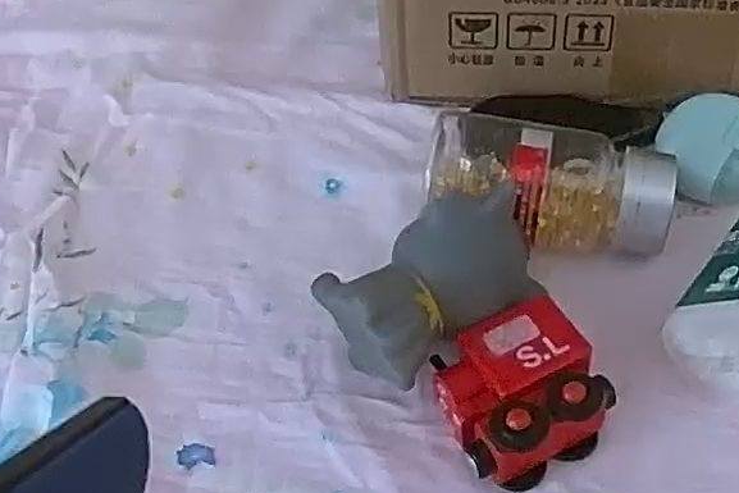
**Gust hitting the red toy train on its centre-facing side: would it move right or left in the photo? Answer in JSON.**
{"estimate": "right"}

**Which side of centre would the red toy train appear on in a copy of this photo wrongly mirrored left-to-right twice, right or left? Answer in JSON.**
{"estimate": "right"}

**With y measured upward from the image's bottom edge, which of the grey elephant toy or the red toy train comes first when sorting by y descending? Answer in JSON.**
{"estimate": "the grey elephant toy"}

